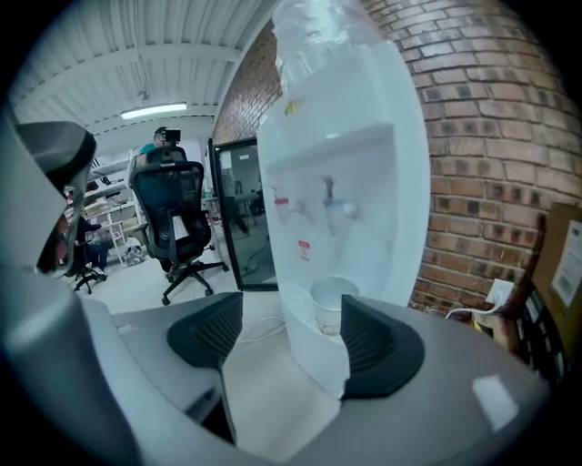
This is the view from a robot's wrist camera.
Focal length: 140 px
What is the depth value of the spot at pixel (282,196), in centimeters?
about 23.3 cm
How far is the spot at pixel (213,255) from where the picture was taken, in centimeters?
about 138.3 cm
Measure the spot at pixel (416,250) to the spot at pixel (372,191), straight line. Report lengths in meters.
about 0.072 m
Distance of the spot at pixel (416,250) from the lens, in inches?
about 4.0 in
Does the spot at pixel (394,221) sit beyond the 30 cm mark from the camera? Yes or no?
no
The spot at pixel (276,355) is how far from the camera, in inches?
about 19.5 in
